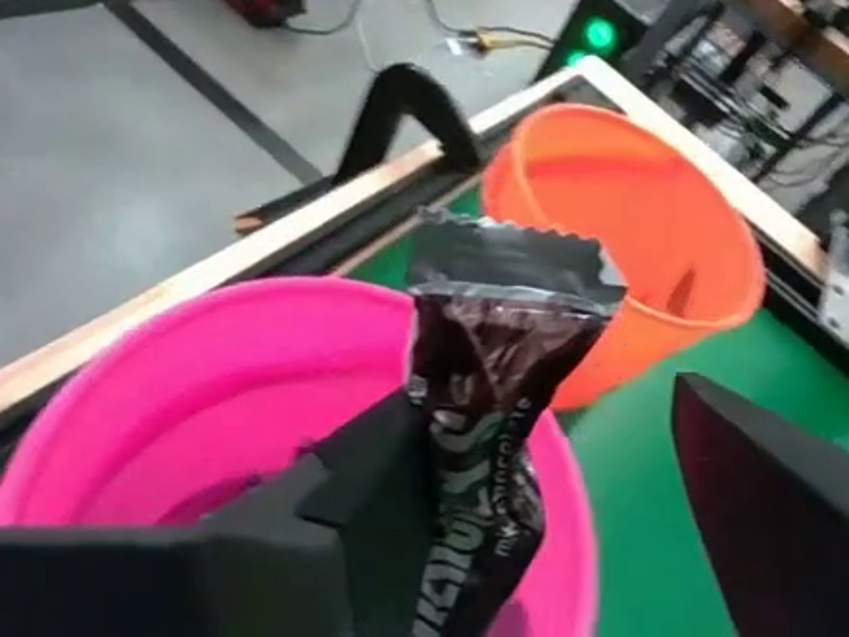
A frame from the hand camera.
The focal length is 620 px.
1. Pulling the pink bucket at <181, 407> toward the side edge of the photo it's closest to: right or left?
Left.
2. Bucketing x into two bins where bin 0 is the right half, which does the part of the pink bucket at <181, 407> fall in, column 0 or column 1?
Column 1.
